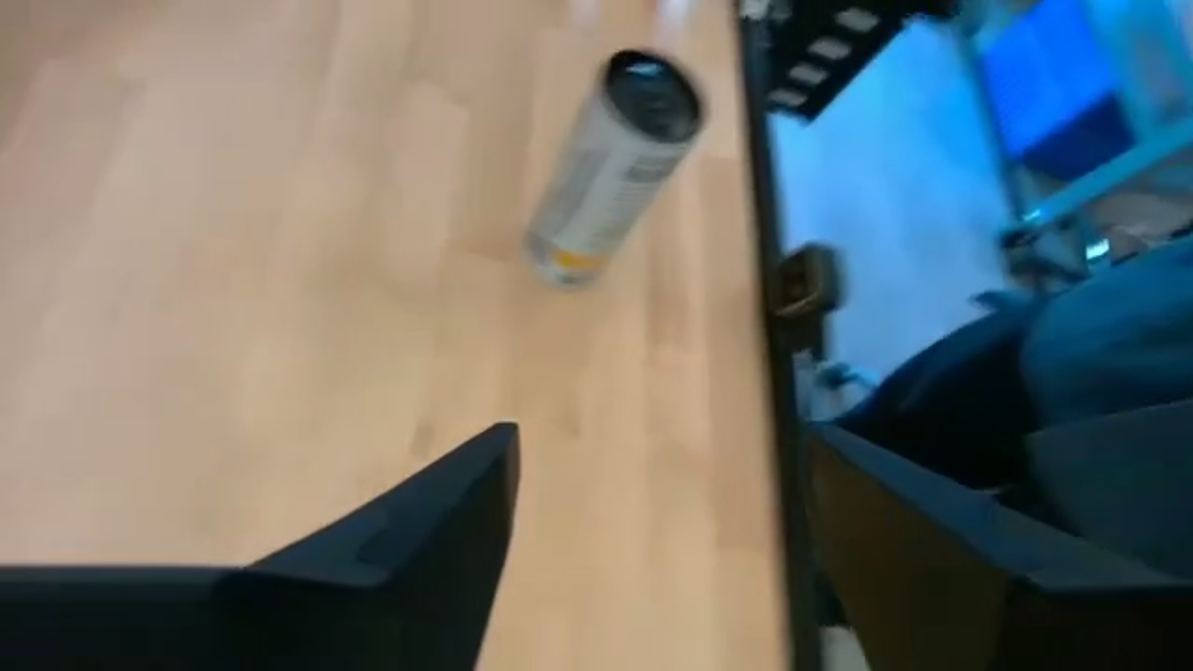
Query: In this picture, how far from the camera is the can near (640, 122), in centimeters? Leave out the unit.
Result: 27.4
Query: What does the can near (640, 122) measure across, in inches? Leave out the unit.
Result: 2.0
